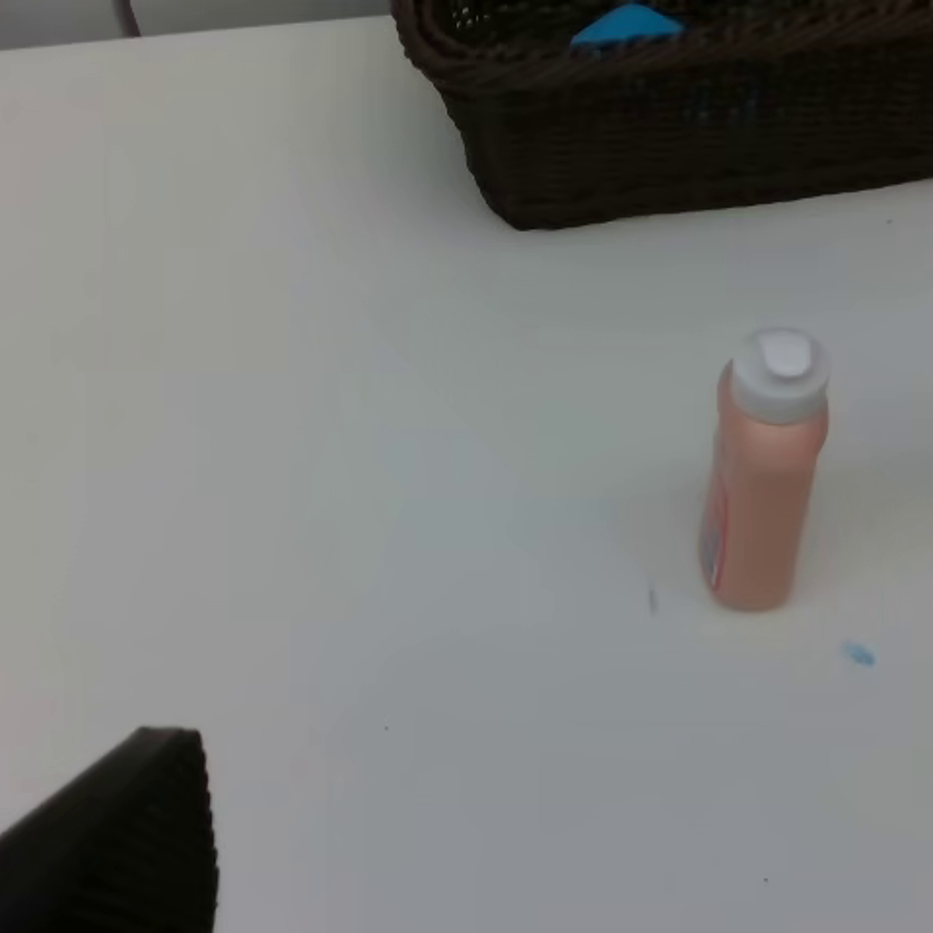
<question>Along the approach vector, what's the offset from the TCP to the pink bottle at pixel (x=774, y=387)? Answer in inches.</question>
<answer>8.7 inches</answer>
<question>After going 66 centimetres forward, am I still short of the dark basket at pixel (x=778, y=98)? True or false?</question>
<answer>false</answer>
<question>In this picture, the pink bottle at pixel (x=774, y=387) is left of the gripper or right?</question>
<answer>right</answer>
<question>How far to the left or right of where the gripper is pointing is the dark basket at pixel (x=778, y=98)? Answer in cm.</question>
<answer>9.8 centimetres right</answer>
